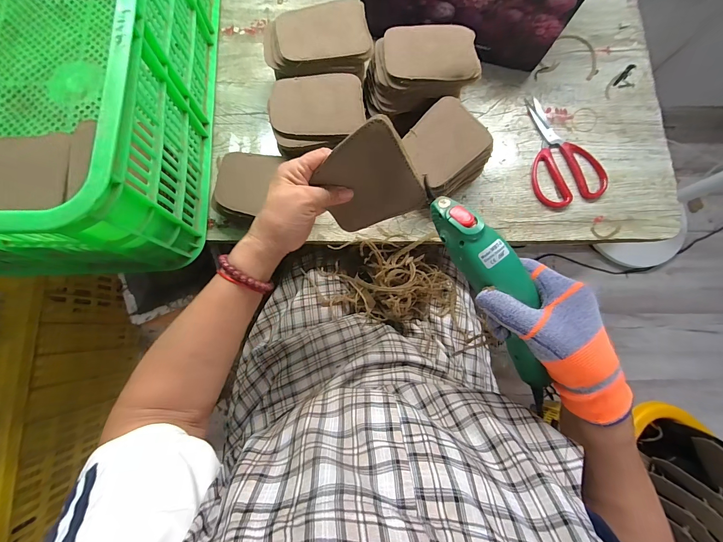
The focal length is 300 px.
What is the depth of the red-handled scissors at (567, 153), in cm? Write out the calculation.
Opposite edges: (525, 103), (608, 186)
Physical span across the line of sight ≈ 18.6 cm
Span in the image = sqrt((608 - 525)^2 + (186 - 103)^2) = 117 px
Distance from the camera = focal length * physical span / span in the image = 300 * 18.6 / 117 = 47.7 cm
